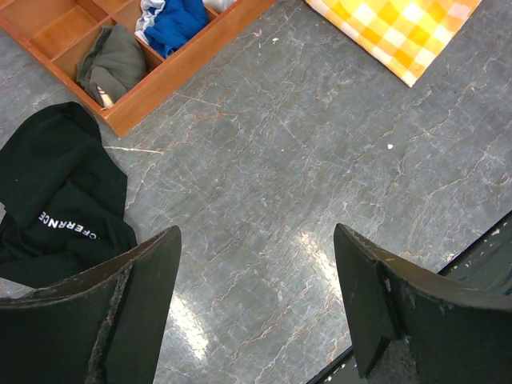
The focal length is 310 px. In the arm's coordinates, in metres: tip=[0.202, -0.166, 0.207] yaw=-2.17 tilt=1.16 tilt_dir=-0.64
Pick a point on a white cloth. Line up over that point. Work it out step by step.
White cloth: at (146, 20)
Where the gripper would land: (243, 261)
Offset right in the picture ≈ -0.112 m
Offset up in the picture ≈ 0.261 m
Picture right, in the arm's axes = (cos(yaw), sin(yaw)) = (cos(-2.17), sin(-2.17)) = (-0.564, -0.826)
Picture up, in the arm's axes = (-sin(yaw), cos(yaw)) = (0.826, -0.564)
Move = offset right · picture right + offset up · picture up = -0.112 · (-0.564, -0.826) + 0.261 · (0.826, -0.564) = (0.279, -0.055) m
Target = tip + move = (0.202, -0.166) + (0.279, -0.055) = (0.481, -0.221) m
Distance to move = √(0.279² + (-0.055)²) = 0.284 m
Lined up before moving (within 0.02 m)? 0.284 ≥ 0.02, so no
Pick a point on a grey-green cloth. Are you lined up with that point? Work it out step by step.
Grey-green cloth: at (113, 67)
Where the gripper would land: (243, 261)
Offset right in the picture ≈ -0.141 m
Offset up in the picture ≈ 0.198 m
Picture right, in the arm's axes = (cos(yaw), sin(yaw)) = (cos(-2.17), sin(-2.17)) = (-0.564, -0.826)
Picture up, in the arm's axes = (-sin(yaw), cos(yaw)) = (0.826, -0.564)
Move = offset right · picture right + offset up · picture up = -0.141 · (-0.564, -0.826) + 0.198 · (0.826, -0.564) = (0.243, 0.005) m
Target = tip + move = (0.202, -0.166) + (0.243, 0.005) = (0.445, -0.161) m
Distance to move = √(0.243² + 0.005²) = 0.243 m
Lined up (within 0.02 m)? 0.243 ≥ 0.02, so no
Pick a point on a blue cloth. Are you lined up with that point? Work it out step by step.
Blue cloth: at (182, 19)
Where the gripper would land: (243, 261)
Offset right in the picture ≈ -0.072 m
Offset up in the picture ≈ 0.257 m
Picture right, in the arm's axes = (cos(yaw), sin(yaw)) = (cos(-2.17), sin(-2.17)) = (-0.564, -0.826)
Picture up, in the arm's axes = (-sin(yaw), cos(yaw)) = (0.826, -0.564)
Move = offset right · picture right + offset up · picture up = -0.072 · (-0.564, -0.826) + 0.257 · (0.826, -0.564) = (0.253, -0.085) m
Target = tip + move = (0.202, -0.166) + (0.253, -0.085) = (0.455, -0.251) m
Distance to move = √(0.253² + (-0.085)²) = 0.267 m
Lined up (within 0.02 m)? 0.267 ≥ 0.02, so no
